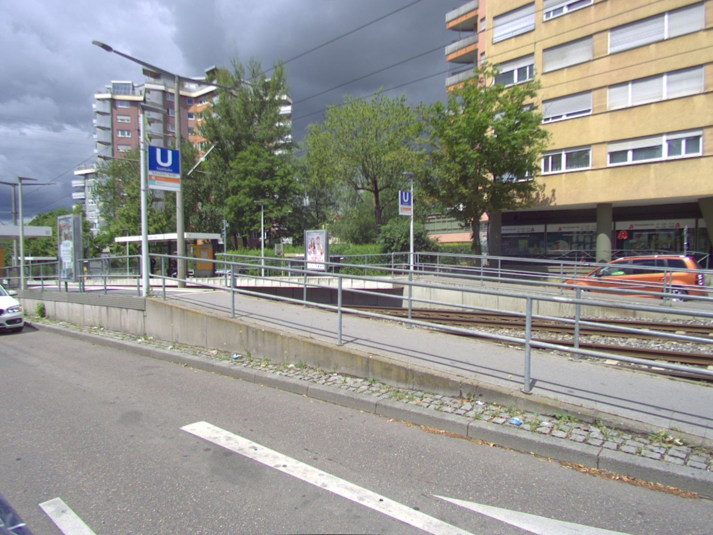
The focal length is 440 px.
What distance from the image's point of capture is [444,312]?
13775 millimetres

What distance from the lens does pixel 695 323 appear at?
424 inches

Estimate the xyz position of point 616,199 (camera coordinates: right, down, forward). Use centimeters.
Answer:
(1309, -336, 2317)

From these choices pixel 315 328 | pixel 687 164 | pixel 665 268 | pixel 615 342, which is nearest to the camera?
pixel 315 328

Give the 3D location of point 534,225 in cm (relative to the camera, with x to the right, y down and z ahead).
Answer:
(1136, -263, 2914)

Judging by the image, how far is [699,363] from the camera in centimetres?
707

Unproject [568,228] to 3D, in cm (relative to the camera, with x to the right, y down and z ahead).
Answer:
(1293, -233, 2800)

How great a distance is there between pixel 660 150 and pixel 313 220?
157 ft

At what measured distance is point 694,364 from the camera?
7009 millimetres

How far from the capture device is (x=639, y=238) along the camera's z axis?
85.9ft

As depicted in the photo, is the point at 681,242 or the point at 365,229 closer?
the point at 681,242

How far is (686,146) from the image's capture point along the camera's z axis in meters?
21.5

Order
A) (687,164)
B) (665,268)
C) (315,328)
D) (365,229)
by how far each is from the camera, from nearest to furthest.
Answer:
1. (315,328)
2. (665,268)
3. (687,164)
4. (365,229)

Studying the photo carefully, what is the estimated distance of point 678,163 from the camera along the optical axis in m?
21.5

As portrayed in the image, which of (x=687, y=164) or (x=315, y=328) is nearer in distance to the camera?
(x=315, y=328)

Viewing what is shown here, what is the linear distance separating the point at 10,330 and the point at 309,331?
33.5 feet

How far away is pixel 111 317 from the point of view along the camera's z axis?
1015 centimetres

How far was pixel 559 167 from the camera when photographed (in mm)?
25435

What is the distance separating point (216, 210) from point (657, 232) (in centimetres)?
4053

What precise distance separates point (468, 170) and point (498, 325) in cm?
1519

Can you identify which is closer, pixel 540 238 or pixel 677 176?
pixel 677 176

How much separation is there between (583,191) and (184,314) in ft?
74.3

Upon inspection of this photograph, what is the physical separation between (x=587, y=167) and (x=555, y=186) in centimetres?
170
